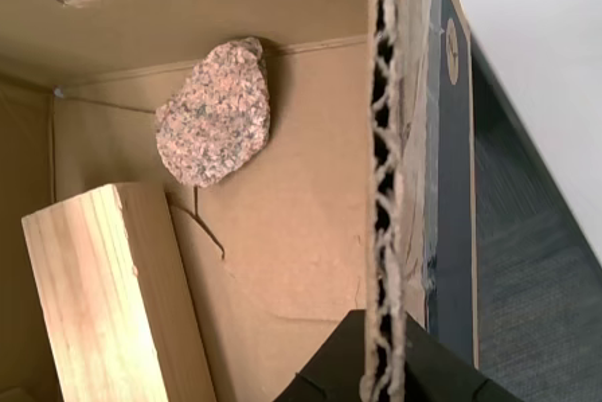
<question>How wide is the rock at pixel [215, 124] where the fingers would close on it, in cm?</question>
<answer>4.2 cm</answer>
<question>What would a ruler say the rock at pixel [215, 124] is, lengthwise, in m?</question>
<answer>0.062 m</answer>
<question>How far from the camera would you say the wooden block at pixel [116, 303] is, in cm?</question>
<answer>22.8 cm</answer>
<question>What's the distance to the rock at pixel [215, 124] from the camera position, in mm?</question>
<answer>230 mm</answer>
